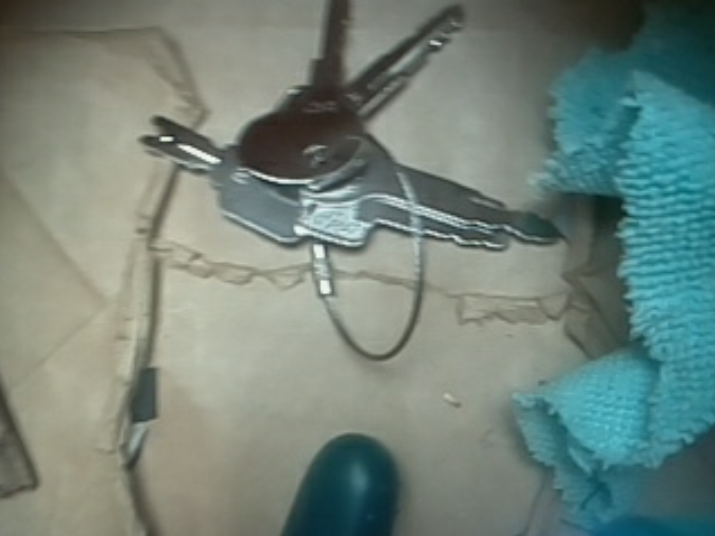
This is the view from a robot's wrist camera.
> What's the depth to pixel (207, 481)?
roughly 0.19 m
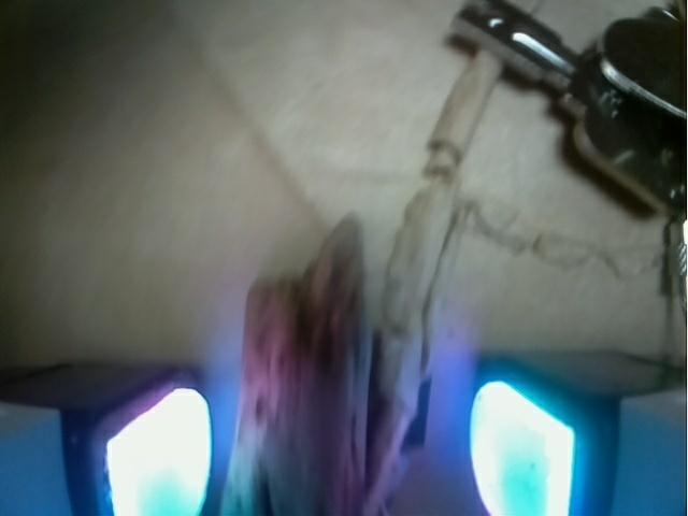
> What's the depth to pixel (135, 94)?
roughly 0.07 m
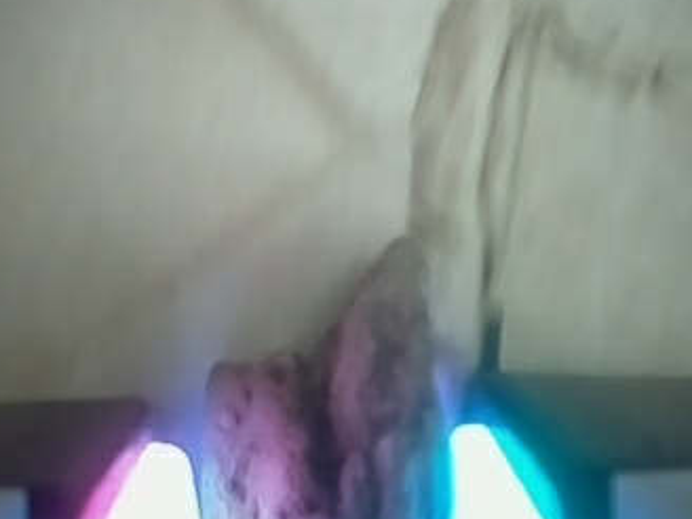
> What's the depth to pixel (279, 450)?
roughly 0.07 m
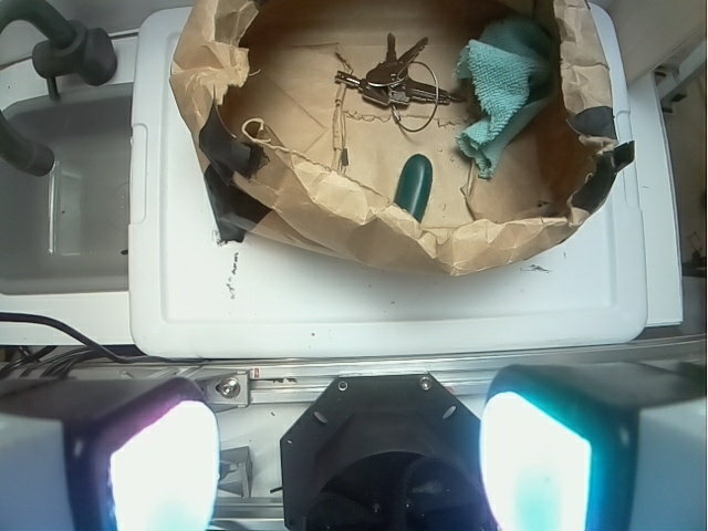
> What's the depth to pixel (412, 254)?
roughly 0.20 m
